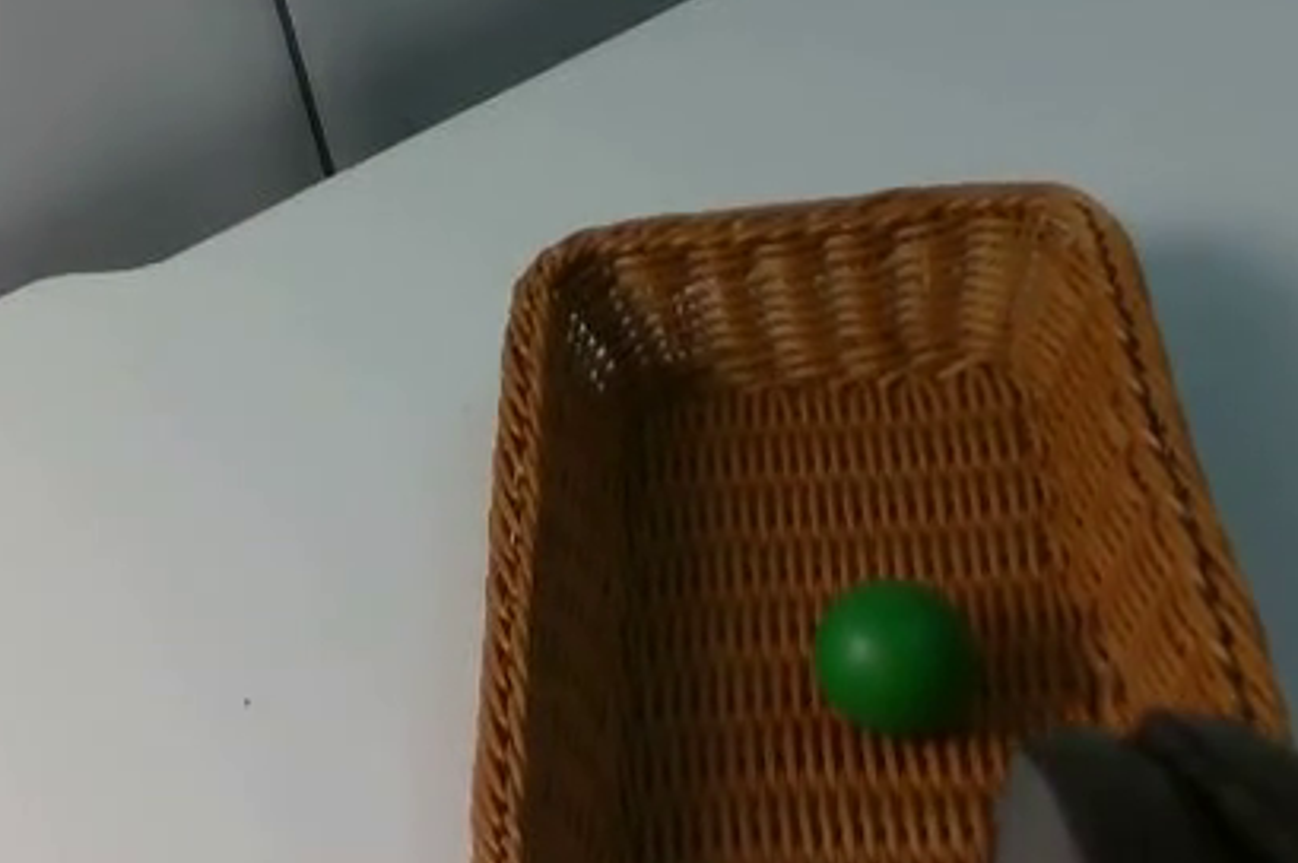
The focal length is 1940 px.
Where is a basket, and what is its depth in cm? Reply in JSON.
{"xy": [499, 547], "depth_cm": 57.1}
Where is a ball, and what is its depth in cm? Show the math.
Location: (893, 655)
Edges: (817, 659), (979, 659)
Size in pixels = 979 - 817 = 162 px
Physical size ≈ 4.3 cm
Distance from the camera = focal length × physical size / size in pixels = 1940 × 4.3 / 162 = 51.5 cm
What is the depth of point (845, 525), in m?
0.617
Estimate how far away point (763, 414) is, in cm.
66.5
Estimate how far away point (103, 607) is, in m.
0.672
